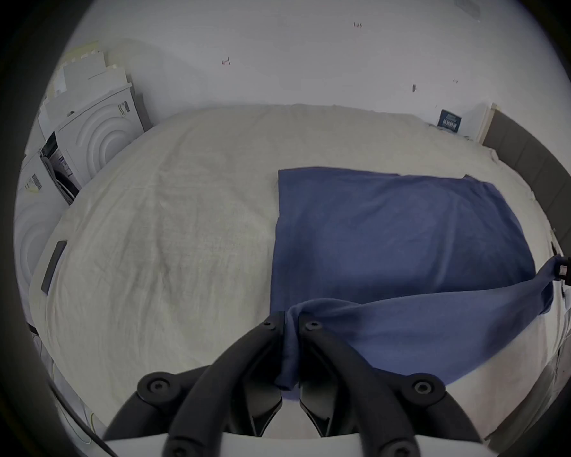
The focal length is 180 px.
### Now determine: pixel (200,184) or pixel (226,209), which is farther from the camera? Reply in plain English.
Pixel (200,184) sits farther back.

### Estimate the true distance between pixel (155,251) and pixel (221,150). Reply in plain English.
About 29.3 cm apart.

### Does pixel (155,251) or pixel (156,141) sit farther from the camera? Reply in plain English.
The more distant is pixel (156,141).

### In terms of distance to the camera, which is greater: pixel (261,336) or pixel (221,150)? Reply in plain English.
Pixel (221,150) is further.

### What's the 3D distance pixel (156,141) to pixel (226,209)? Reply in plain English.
Just about 57.9 cm.

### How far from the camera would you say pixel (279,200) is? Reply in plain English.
Roughly 28.0 cm.

